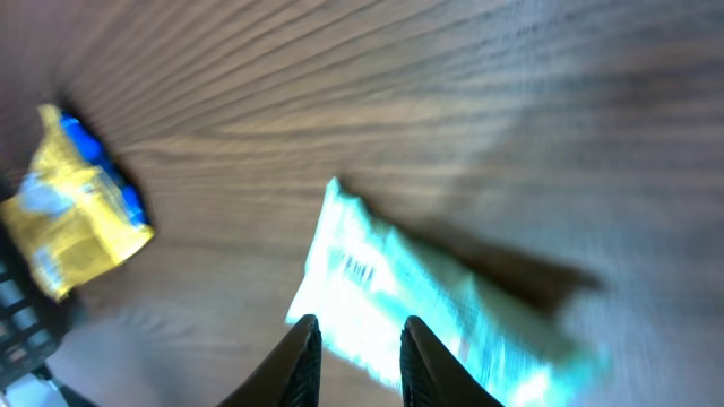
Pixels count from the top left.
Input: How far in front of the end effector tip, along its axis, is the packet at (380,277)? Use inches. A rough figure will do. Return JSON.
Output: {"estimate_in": 2}
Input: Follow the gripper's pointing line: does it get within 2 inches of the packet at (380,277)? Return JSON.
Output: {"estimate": true}
